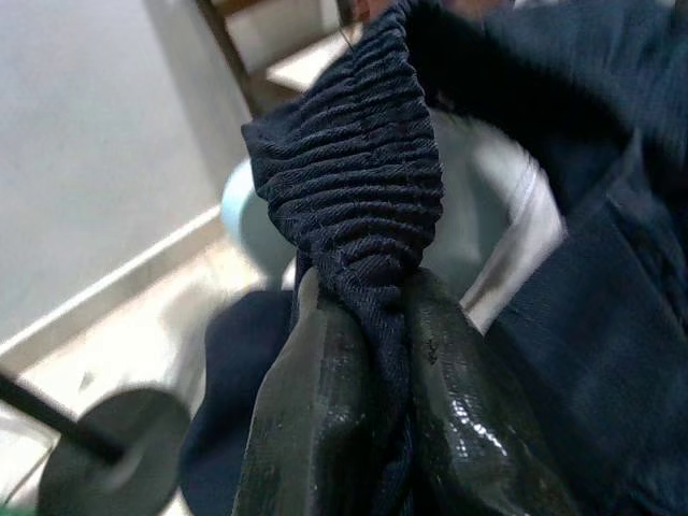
[request] Depth reading at pixel (306, 392)?
[reply] 58 millimeters.
[request] Depth reading at pixel (101, 16)?
[reply] 828 millimeters.
[request] Depth reading at pixel (124, 76)?
[reply] 894 millimeters.
[request] Depth reading at pixel (57, 83)?
[reply] 839 millimeters.
[request] Depth reading at pixel (99, 283)?
[reply] 1072 millimeters.
[request] Depth reading at pixel (359, 156)?
[reply] 93 millimeters.
[request] What depth would a depth sensor at the camera report for pixel (312, 135)?
[reply] 99 millimeters.
